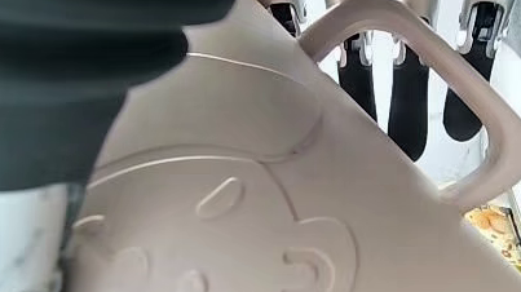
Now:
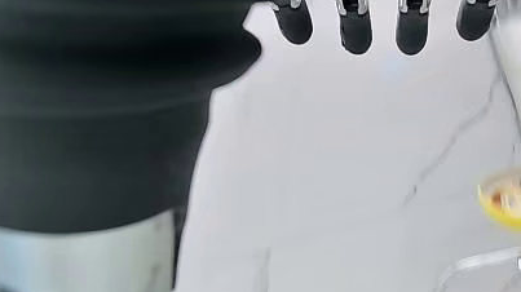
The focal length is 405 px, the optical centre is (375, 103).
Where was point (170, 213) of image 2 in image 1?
on the gripper
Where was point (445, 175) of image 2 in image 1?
hidden
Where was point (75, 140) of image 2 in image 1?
on the gripper
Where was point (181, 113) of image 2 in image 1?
on the gripper
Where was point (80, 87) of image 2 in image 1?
on the gripper
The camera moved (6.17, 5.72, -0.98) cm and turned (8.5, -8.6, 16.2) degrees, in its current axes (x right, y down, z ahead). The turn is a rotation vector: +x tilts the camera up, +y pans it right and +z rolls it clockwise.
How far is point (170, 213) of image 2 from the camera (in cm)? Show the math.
Match in image 1: it moves with the camera, so can't triangulate
Depth by eye ≈ 7.4 cm
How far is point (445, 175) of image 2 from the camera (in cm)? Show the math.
Match in image 1: hidden, so can't triangulate
Depth by eye ≈ 94.4 cm
